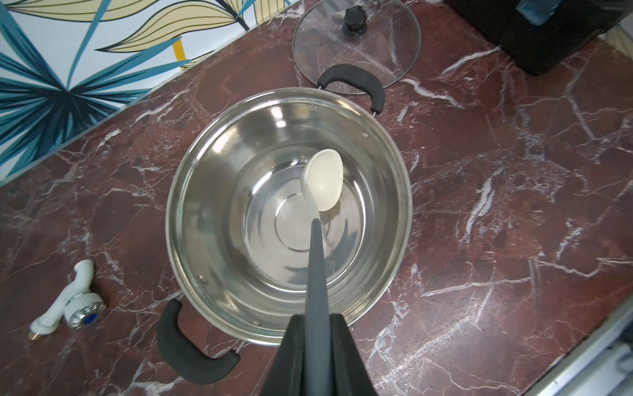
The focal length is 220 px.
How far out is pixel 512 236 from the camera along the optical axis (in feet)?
1.023

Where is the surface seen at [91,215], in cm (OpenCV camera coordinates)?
(-39.0, 3.1, 38.4)

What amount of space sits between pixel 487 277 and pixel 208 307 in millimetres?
348

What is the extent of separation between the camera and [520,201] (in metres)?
0.324

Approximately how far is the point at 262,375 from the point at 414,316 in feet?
0.703

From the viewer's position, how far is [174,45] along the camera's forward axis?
444 mm

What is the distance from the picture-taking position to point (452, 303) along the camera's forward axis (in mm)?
296

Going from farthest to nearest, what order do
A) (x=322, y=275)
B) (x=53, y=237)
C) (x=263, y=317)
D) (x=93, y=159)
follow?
(x=93, y=159) → (x=53, y=237) → (x=263, y=317) → (x=322, y=275)

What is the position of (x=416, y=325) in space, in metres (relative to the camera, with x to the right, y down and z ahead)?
(0.132, 0.159, 0.293)

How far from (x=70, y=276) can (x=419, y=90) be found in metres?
0.653

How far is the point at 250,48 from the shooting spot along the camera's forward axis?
459mm

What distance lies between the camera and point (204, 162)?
0.894 ft

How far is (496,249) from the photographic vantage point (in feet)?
1.015

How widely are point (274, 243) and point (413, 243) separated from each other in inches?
8.10

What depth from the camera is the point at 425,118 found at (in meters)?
0.376

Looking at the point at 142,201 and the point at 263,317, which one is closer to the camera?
the point at 263,317

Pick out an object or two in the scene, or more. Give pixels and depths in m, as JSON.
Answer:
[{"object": "round stainless-steel pot", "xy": [205, 212], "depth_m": 0.277}]

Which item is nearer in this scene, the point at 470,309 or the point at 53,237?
the point at 470,309
